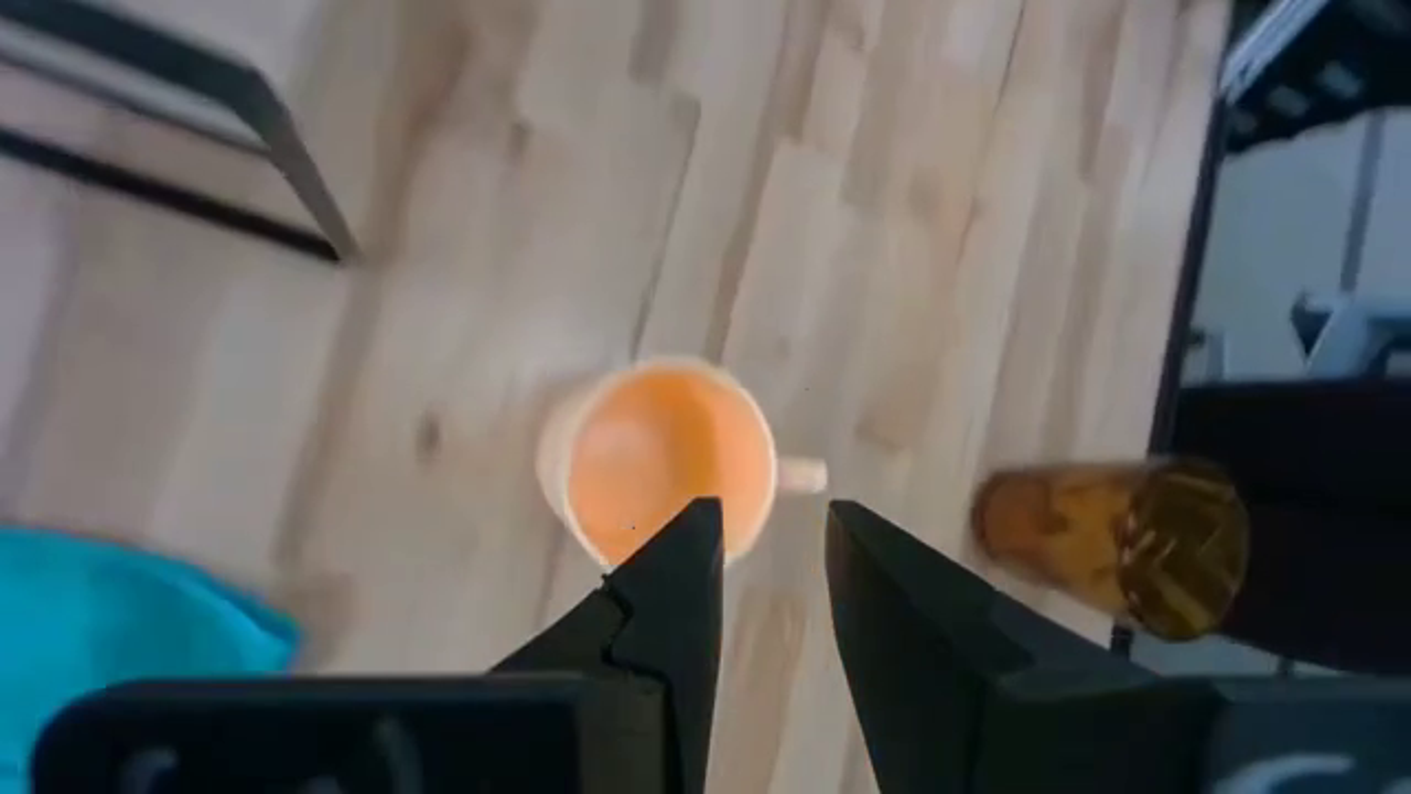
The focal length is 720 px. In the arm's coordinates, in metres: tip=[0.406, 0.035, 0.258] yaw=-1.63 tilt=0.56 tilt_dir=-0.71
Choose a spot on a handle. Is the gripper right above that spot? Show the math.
Handle: at (801, 470)
Going straight down, the gripper lands at: (554, 487)
Offset right in the image ≈ 0.096 m
Offset up in the image ≈ 0.008 m
Image right, in the arm's axes = (cos(yaw), sin(yaw)) = (cos(-1.63), sin(-1.63)) = (-0.059, -0.998)
Image up, in the arm's axes = (-sin(yaw), cos(yaw)) = (0.998, -0.059)
Move = offset right × image right + offset up × image up = 0.096 × (-0.059, -0.998) + 0.008 × (0.998, -0.059) = (0.002, -0.096) m
New position = tip + move = (0.406, 0.035) + (0.002, -0.096) = (0.408, -0.061) m
Length of the move = √(0.002² + (-0.096)²) = 0.096 m
Lined up (within 0.02 m)? 0.096 ≥ 0.02, so no
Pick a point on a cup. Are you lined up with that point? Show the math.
Cup: at (658, 440)
Going straight down, the gripper lands at: (554, 487)
Offset right in the image ≈ 0.048 m
Offset up in the image ≈ 0.022 m
Image right, in the arm's axes = (cos(yaw), sin(yaw)) = (cos(-1.63), sin(-1.63)) = (-0.059, -0.998)
Image up, in the arm's axes = (-sin(yaw), cos(yaw)) = (0.998, -0.059)
Move = offset right × image right + offset up × image up = 0.048 × (-0.059, -0.998) + 0.022 × (0.998, -0.059) = (0.019, -0.049) m
New position = tip + move = (0.406, 0.035) + (0.019, -0.049) = (0.425, -0.014) m
Length of the move = √(0.019² + (-0.049)²) = 0.053 m
Lined up (within 0.02 m)? 0.053 ≥ 0.02, so no
